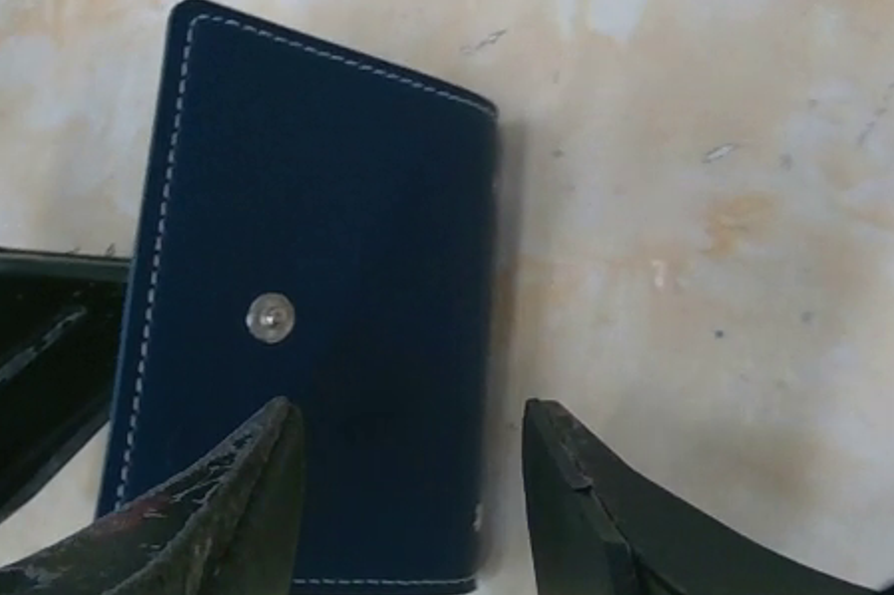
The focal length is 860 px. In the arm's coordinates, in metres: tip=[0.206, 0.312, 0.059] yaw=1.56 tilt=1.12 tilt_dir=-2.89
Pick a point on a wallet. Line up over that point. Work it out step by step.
Wallet: at (313, 235)
Spot straight below the gripper: (523, 423)
Gap right in the image ≈ -0.020 m
Gap up in the image ≈ 0.033 m
Image right, in the arm's axes = (cos(yaw), sin(yaw)) = (cos(1.56), sin(1.56)) = (0.011, 1.000)
Image up, in the arm's axes = (-sin(yaw), cos(yaw)) = (-1.000, 0.011)
Move = gap right * image right + gap up * image up = -0.020 * (0.011, 1.000) + 0.033 * (-1.000, 0.011) = (-0.033, -0.020) m
Goal = tip + move = (0.206, 0.312) + (-0.033, -0.020) = (0.173, 0.292) m
Distance to move = sqrt((-0.033)^2 + (-0.020)^2) = 0.039 m
Lined up to begin with (within 0.02 m)? 0.039 >= 0.02, so no
